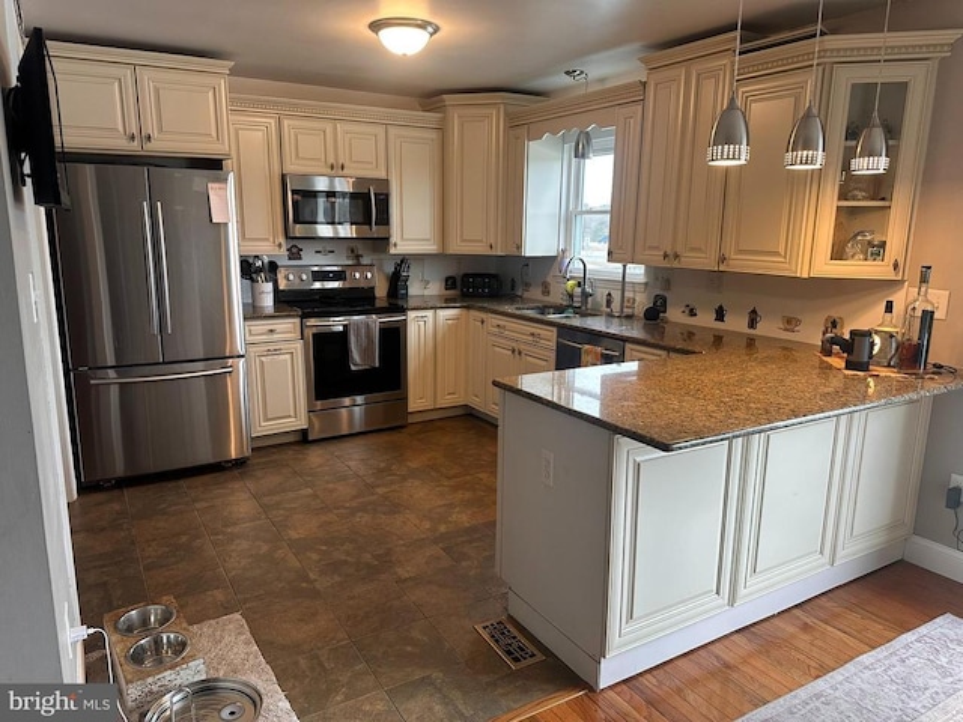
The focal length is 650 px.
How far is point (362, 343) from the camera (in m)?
4.625
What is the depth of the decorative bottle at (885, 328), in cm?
282.4
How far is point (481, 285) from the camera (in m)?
5.527
